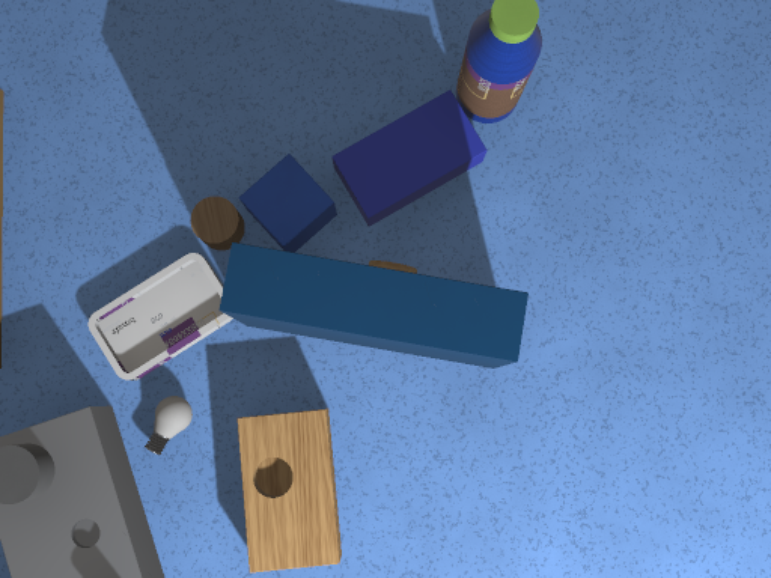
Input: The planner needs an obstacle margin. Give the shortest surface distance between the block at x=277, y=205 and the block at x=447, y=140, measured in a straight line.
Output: 0.6 inches
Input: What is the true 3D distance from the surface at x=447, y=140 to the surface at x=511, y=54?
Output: 4.1 inches
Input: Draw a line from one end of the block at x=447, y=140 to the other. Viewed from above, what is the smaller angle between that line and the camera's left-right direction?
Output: 30 degrees
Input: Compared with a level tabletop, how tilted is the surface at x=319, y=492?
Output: 0 degrees
